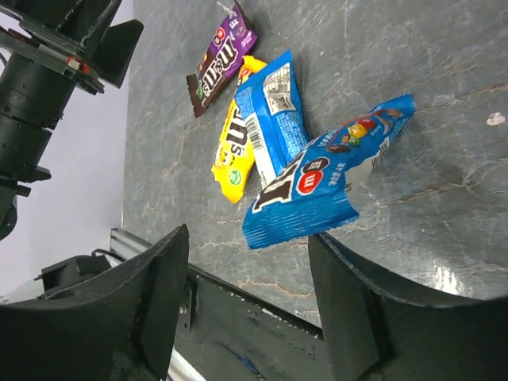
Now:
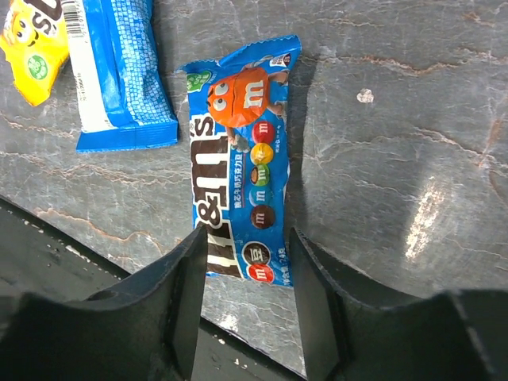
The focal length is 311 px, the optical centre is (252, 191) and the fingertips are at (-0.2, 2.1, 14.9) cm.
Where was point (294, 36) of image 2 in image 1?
[405, 94]
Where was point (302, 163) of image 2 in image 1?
[451, 193]
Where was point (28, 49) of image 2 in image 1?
[229, 168]
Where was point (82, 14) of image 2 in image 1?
[260, 134]
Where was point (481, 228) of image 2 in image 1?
out of view
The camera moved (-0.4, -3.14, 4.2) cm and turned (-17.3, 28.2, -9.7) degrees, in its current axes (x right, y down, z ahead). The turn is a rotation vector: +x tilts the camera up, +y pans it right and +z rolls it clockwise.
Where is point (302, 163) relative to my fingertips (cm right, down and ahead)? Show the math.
Same point in image 1: (451, 193)
Lens distortion: small
Without the rotation = (451, 193) rotated by (17.3, -28.2, 9.7) degrees = (283, 120)
Disparity in y = 120 - 163 = -43 px
Pixels from centre = 120 - 191 = -71 px
Depth = (focal length * move down - pixels from centre * move ahead) / disparity = (311 * (-3.14) - (-71) * 4.2) / (-43) = (-976.54 - (-298.2)) / (-43) = -678.34 / (-43) = 15.8 cm
Right of the camera = (x - centre x) * depth / focal length = (302 - 252) * 15.8 / 311 = 2.5 cm
Down from the camera = (y - centre y) * depth / focal length = (163 - 191) * 15.8 / 311 = -1.4 cm
From the fingertips = (right, down, depth) - fingertips = (2.5, -1.4, 15.8) - (-0.2, 2.1, 14.9) = (2.7, -3.5, 0.9) cm
If I closed now, would that point be between the fingertips? no
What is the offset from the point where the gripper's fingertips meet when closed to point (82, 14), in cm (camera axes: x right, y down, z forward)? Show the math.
Same point in image 1: (260, 134)
Lens distortion: small, but the parallax is too slight for a reliable depth
Estimated depth ≈ 16.5 cm
Right of the camera ≈ -9.2 cm
Down from the camera ≈ -9.5 cm
From the fingertips = (right, down, depth) - fingertips = (-9.2, -9.5, 16.5) - (-0.2, 2.1, 14.9) = (-9.0, -11.6, 1.6) cm
If I closed now, would that point be between the fingertips? no
